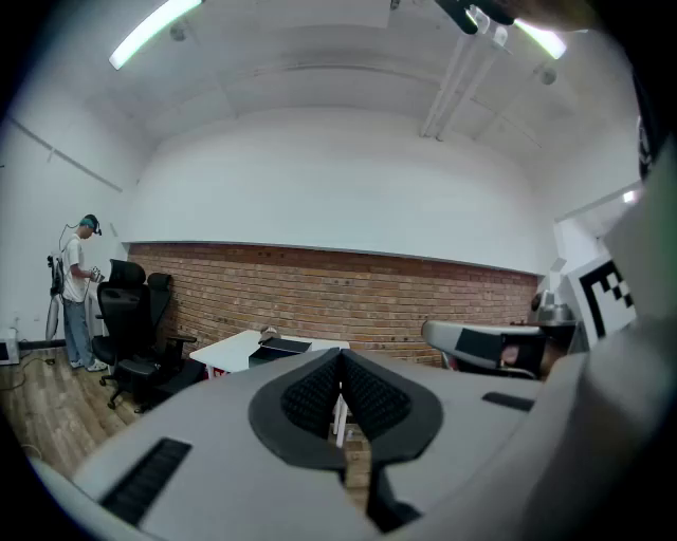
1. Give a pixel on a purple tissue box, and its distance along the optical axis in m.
purple tissue box not visible
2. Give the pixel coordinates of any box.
(281, 344)
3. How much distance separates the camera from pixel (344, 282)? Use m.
approximately 1.26 metres
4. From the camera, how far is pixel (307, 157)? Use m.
approximately 1.25 metres
